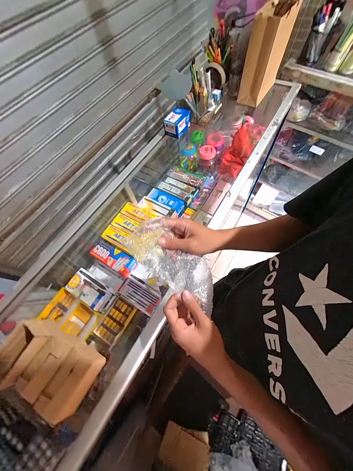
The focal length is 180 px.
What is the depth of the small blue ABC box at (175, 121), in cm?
64.2
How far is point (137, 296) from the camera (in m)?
0.610
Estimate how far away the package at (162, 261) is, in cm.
33.9
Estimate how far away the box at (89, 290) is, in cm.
61.1
